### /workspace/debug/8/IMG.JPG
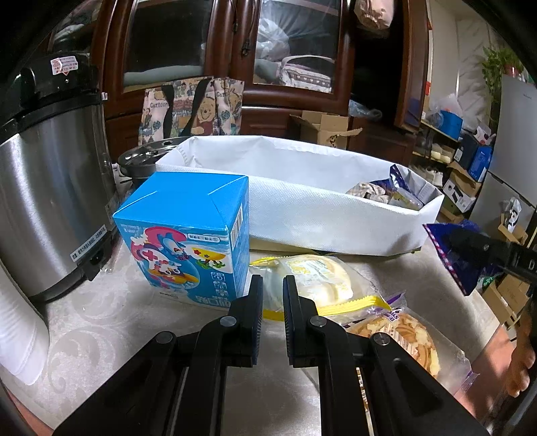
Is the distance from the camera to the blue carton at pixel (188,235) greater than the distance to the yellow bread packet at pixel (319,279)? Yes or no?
No.
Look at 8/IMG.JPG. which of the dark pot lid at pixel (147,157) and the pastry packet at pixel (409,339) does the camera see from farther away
The dark pot lid.
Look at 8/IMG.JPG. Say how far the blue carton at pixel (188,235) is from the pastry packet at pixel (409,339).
Approx. 16.2 cm.
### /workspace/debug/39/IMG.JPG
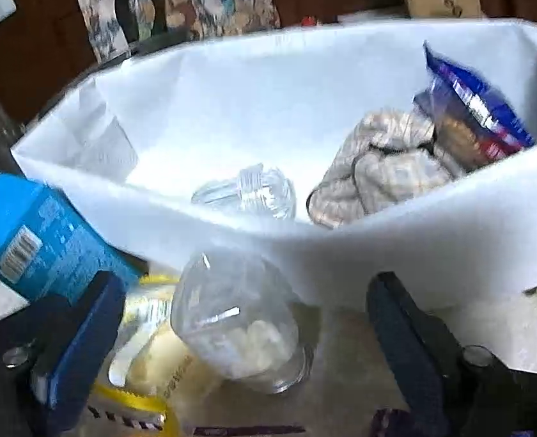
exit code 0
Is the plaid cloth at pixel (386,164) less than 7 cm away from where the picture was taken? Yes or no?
No.
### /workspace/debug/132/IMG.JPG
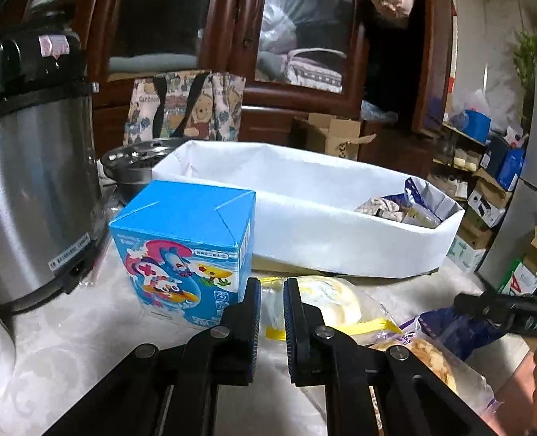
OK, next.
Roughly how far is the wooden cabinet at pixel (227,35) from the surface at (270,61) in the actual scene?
Approx. 15.1 cm.
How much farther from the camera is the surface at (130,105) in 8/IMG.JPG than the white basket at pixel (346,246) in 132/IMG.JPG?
22.3 cm.
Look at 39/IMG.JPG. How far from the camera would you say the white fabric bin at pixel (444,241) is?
Approx. 11.8 cm.
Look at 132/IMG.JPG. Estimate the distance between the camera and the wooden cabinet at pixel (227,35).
Approx. 46.4 cm.
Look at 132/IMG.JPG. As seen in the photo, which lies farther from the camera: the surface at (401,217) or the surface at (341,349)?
The surface at (401,217).
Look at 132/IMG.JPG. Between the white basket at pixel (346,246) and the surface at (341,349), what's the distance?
Approx. 13.0 cm.
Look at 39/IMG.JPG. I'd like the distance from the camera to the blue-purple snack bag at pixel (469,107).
Approx. 14.8 cm.
